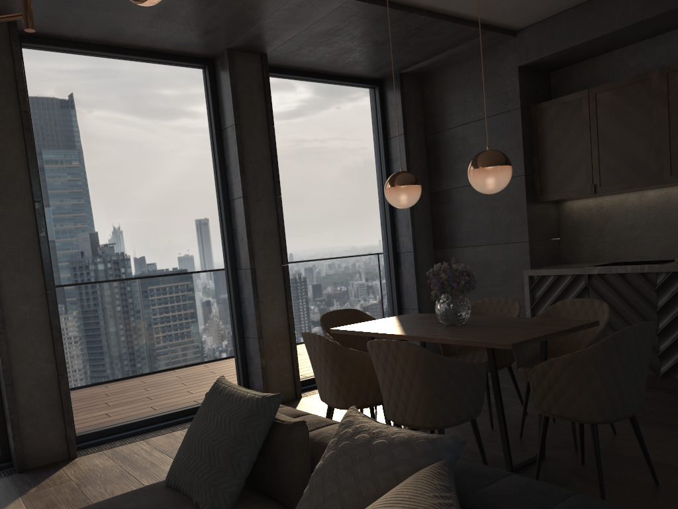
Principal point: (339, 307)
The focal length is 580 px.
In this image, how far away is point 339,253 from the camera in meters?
5.88

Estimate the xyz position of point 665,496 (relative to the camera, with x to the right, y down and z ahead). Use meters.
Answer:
(1.53, 0.88, 2.74)

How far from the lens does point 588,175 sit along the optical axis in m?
4.95

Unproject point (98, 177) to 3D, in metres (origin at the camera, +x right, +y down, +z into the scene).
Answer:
(-1.84, -1.00, 4.49)

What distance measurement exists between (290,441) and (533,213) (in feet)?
13.3

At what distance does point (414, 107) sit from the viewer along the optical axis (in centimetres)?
608

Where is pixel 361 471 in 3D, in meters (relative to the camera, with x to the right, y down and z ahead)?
(0.07, 0.47, 1.70)

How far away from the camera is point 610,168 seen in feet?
15.7

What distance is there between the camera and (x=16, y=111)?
391 centimetres

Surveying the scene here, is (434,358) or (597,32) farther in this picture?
(597,32)

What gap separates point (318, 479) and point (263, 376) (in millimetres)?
3283

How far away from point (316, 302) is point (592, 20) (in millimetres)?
3322

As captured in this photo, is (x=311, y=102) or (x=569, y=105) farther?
(x=311, y=102)

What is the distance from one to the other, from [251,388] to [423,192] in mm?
2736

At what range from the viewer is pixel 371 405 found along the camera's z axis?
130 inches

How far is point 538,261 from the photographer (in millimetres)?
5430

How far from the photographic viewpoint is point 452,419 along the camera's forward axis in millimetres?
2803

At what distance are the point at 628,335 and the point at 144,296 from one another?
357 centimetres

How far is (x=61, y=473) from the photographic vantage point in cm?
385

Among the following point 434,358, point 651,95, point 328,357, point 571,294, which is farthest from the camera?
point 571,294

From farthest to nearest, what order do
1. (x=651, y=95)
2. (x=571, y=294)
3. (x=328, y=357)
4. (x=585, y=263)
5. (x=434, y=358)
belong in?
(x=585, y=263)
(x=571, y=294)
(x=651, y=95)
(x=328, y=357)
(x=434, y=358)

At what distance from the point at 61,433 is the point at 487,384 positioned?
2.98m

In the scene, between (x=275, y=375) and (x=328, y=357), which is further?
(x=275, y=375)
